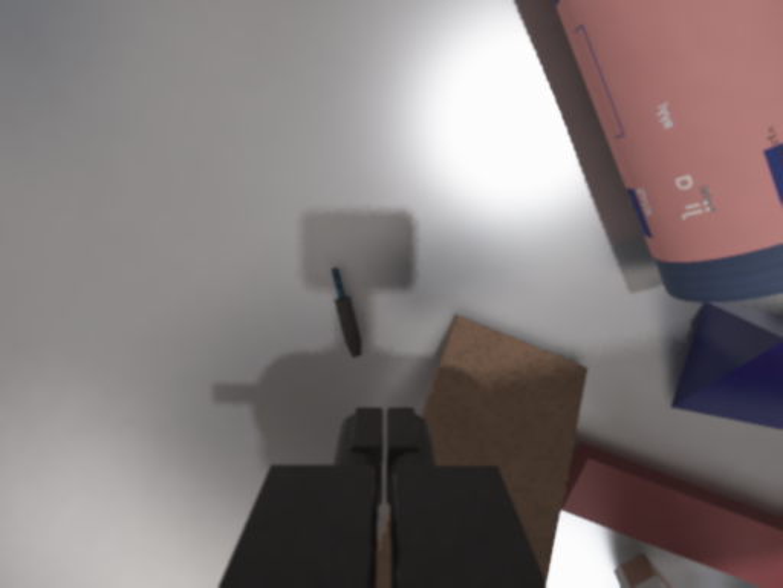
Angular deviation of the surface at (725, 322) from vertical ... 0 degrees
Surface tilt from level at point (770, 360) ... 48 degrees
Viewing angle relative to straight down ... 14 degrees
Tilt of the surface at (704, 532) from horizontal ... 0 degrees
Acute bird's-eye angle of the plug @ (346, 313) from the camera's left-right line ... 77 degrees
